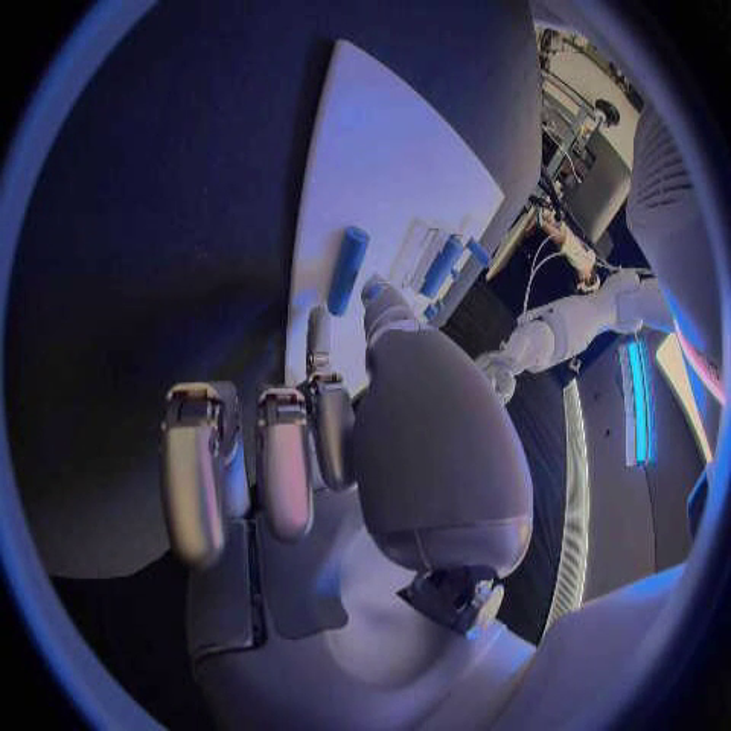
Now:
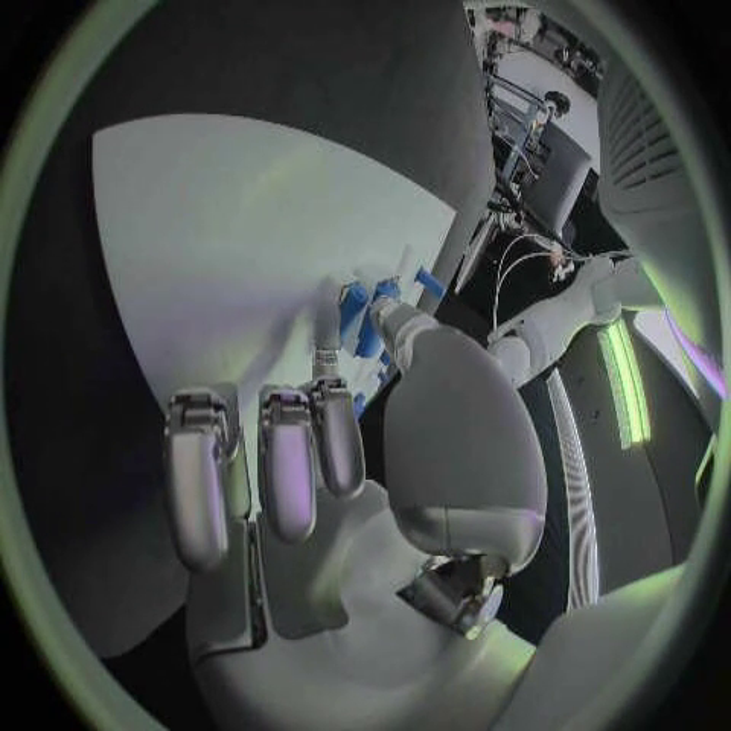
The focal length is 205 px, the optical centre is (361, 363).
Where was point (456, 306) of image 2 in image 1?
[483, 292]
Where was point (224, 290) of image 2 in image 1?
[362, 195]
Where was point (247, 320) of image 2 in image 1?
[365, 226]
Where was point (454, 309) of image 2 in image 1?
[483, 294]
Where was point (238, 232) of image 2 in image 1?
[382, 157]
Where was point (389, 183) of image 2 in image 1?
[466, 157]
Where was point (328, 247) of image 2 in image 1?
[422, 193]
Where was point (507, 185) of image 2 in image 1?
[550, 182]
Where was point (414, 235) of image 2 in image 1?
[473, 205]
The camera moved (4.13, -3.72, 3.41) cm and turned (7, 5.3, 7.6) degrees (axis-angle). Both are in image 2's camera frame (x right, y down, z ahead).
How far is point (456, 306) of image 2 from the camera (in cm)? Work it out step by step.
Same point in image 1: (483, 292)
Lens distortion: too large to triangulate
Depth ~ 216.9 cm
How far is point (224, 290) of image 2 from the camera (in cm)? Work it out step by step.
Same point in image 1: (362, 195)
Lens distortion: too large to triangulate
Depth ~ 7.6 cm
